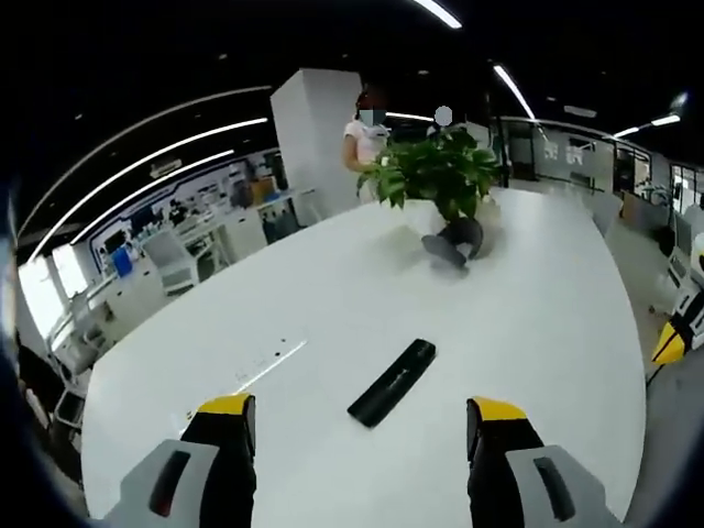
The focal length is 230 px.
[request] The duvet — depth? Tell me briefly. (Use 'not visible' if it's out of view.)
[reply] not visible
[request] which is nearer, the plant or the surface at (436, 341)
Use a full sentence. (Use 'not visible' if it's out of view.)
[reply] The plant and the surface at (436, 341) differ in depth, and the closer of them is the surface at (436, 341).
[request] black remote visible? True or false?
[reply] true
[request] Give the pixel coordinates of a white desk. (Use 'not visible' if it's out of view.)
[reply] (528, 319)
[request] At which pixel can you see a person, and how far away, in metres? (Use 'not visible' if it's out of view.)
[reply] (365, 138), 1.169 m
